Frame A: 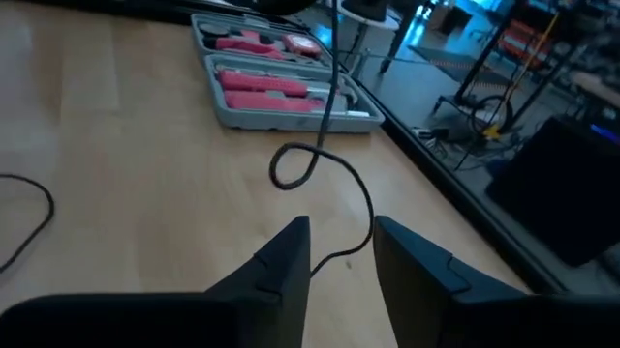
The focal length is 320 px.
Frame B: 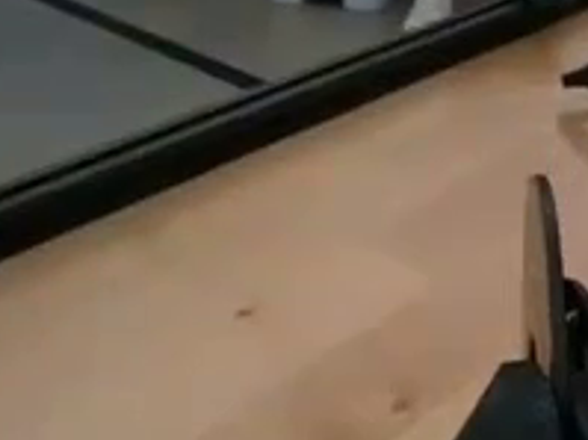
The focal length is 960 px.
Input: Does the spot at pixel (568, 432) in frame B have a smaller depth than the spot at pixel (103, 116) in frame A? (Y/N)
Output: Y
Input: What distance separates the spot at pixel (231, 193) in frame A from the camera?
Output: around 25.7 cm
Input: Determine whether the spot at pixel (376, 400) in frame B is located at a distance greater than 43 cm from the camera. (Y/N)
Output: N
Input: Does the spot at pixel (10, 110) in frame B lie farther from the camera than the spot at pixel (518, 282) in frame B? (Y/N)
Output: Y
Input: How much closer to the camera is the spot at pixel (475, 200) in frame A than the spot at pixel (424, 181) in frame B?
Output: 7.4 cm
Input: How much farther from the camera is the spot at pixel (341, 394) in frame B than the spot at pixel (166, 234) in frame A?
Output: 8.7 cm
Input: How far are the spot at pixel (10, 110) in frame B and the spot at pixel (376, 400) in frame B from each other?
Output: around 218.1 cm
